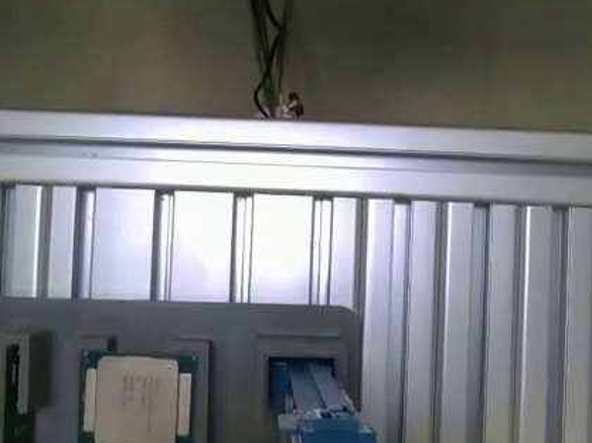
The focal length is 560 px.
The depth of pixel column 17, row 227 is 11 inches.
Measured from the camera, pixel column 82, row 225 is 11 inches away.
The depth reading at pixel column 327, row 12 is 46 inches.
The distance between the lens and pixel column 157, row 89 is 46 inches.
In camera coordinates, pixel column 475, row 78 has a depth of 46 inches.
